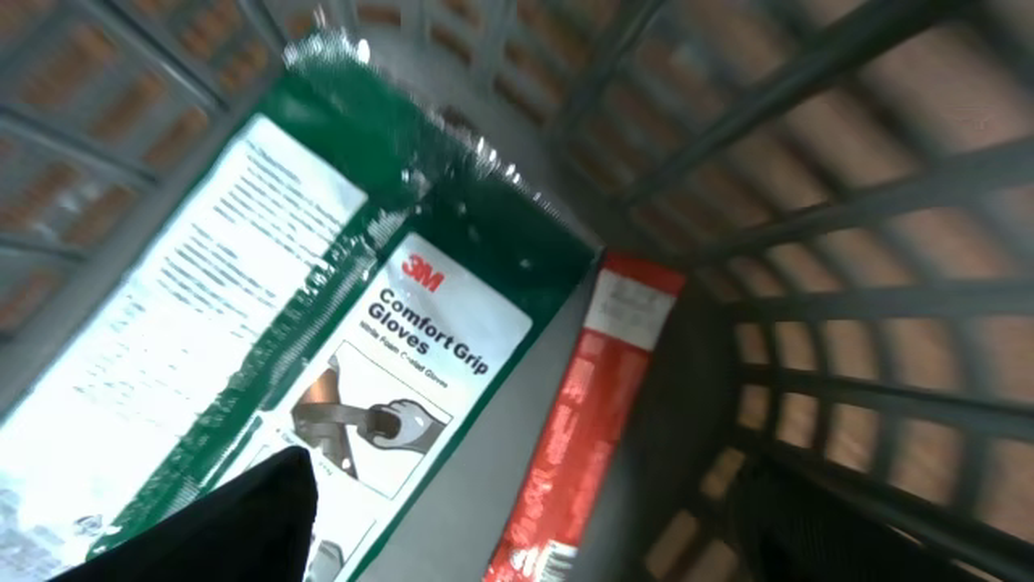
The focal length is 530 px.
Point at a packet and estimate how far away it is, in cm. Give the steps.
Location: (637, 285)
Opposite edges: (552, 415), (618, 441)
Apparent size = sqrt((618 - 552)^2 + (441 - 415)^2) = 71 px
Actual size ≈ 2.9 cm
Depth = focal length * actual size / apparent size = 530 * 2.9 / 71 = 21.6 cm
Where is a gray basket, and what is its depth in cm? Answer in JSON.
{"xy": [781, 143], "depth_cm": 13.0}
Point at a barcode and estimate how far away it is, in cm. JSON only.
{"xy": [558, 555], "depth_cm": 20.8}
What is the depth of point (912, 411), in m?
0.145
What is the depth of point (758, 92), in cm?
12.2
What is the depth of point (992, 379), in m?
0.125
